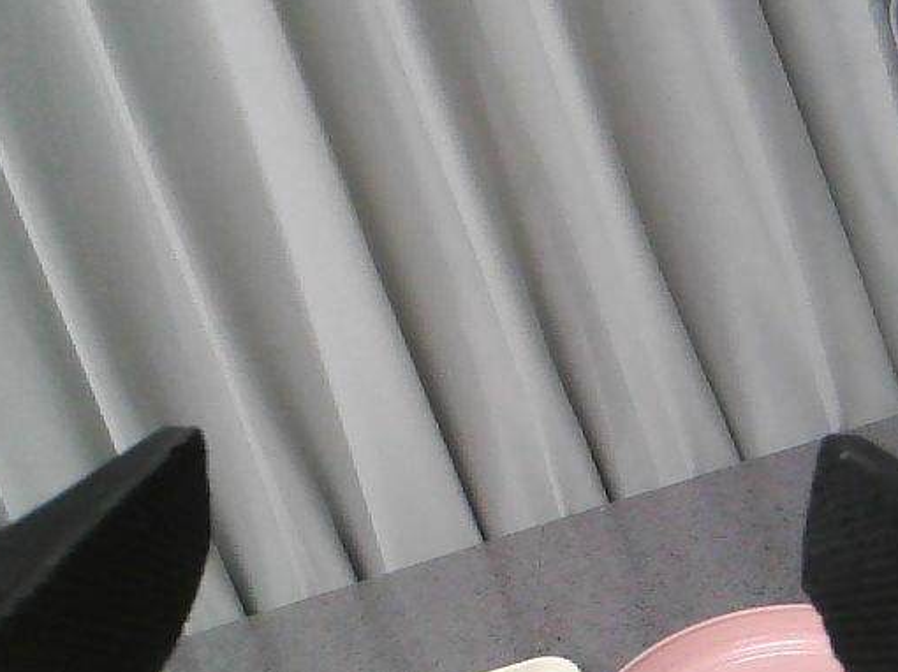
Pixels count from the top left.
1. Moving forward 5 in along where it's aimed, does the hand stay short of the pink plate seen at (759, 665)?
yes
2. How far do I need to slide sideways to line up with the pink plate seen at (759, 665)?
right 5.7 in
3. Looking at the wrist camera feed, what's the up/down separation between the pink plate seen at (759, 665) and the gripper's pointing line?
down 12.4 in
